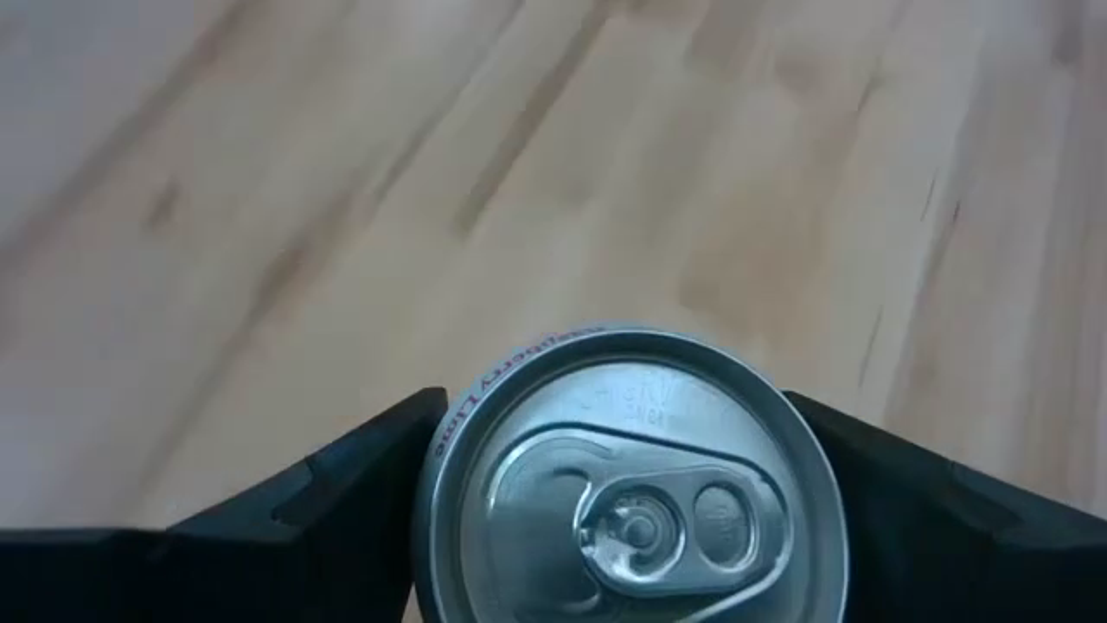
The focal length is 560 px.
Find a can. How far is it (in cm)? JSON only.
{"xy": [628, 500], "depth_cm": 8.0}
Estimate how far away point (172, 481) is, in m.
0.20
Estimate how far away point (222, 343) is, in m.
0.22
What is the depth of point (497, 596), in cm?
7.5
